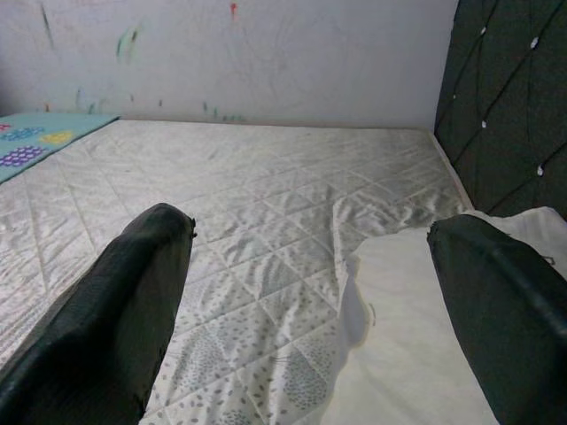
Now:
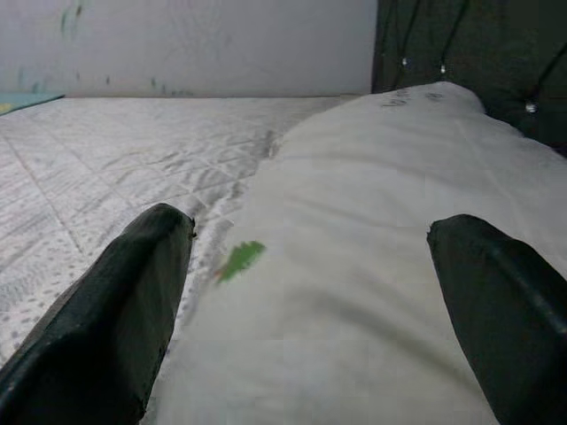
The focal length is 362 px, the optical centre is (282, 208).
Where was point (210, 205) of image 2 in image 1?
[278, 322]
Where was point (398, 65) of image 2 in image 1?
[475, 127]
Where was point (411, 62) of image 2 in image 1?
[495, 138]
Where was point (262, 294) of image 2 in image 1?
out of view
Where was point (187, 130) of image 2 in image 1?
[244, 185]
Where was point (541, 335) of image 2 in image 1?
on the gripper
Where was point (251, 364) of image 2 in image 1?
out of view
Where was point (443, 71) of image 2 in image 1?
[542, 182]
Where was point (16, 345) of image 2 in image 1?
out of view
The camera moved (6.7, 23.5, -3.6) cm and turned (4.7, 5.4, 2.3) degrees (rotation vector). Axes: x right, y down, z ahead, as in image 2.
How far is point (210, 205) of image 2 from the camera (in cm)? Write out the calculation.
Same point in image 1: (278, 322)
Lens distortion: small
With the camera's turn undone = (278, 322) rotated by (-4.7, -5.4, -2.3) degrees = (248, 357)
Shift in y = 357 − 205 = 152 px
Pixels from centre = 357 − 208 = 149 px
Depth = (focal length × move down − pixels from centre × move ahead) / shift = (362 × 23.5 − 149 × (-3.6)) / 152 = (8507 − (-536.4)) / 152 = 9043.4 / 152 = 59.5 cm
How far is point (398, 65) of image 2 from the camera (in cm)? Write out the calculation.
Same point in image 1: (475, 127)
Lens distortion: small
With the camera's turn undone = (475, 127) rotated by (-4.7, -5.4, -2.3) degrees = (428, 154)
Shift in y = 154 − 65 = 89 px
Pixels from centre = 154 − 208 = -54 px
Depth = (focal length × move down − pixels from centre × move ahead) / shift = (362 × 23.5 − (-54) × (-3.6)) / 89 = (8507 − 194.4) / 89 = 8312.6 / 89 = 93.4 cm
